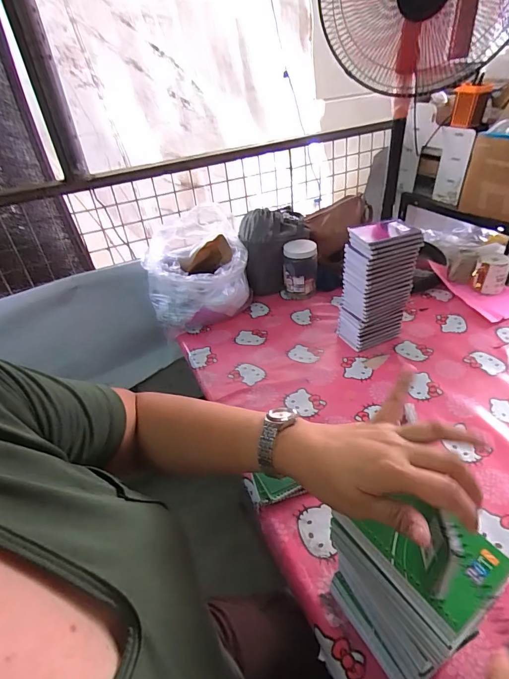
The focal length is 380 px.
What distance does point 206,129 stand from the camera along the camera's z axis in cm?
162.7

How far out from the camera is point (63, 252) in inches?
41.11

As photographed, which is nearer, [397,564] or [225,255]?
[397,564]

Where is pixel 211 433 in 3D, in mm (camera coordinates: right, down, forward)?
(-43, 93, 373)

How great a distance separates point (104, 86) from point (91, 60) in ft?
0.280

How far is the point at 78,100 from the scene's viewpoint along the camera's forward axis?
135.2 centimetres

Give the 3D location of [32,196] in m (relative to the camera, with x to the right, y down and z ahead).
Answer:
(-0.537, -0.346, 0.915)

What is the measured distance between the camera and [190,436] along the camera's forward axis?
1.257 ft

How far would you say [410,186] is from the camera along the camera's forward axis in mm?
1347

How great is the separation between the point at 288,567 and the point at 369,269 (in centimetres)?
58.2

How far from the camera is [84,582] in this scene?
231 mm

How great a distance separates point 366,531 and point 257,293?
898 mm

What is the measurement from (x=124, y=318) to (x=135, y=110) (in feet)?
2.832

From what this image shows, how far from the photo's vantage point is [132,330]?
116.1 centimetres

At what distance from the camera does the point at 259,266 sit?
1109mm

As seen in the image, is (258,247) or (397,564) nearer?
(397,564)

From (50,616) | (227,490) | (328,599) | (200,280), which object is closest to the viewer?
(50,616)

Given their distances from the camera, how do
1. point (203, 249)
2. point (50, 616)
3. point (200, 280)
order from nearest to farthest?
point (50, 616) < point (200, 280) < point (203, 249)

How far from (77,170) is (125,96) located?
2.450 feet

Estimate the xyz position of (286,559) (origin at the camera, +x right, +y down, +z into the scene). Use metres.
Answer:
(0.048, 0.328, 0.563)

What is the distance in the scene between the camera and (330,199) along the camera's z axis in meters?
1.322

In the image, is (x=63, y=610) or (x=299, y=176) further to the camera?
(x=299, y=176)

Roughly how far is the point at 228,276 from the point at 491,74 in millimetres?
1147
